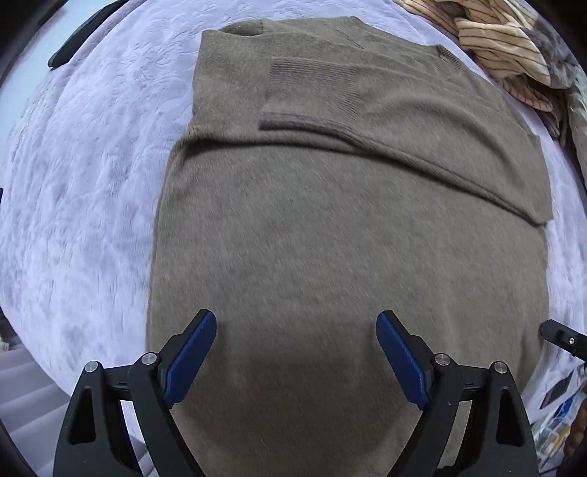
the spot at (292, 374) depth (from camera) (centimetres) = 15.1
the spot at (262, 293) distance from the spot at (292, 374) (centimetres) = 6.5
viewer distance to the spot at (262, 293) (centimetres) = 15.8
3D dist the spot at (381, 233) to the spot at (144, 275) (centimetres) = 20.4
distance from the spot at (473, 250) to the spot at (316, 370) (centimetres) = 18.2
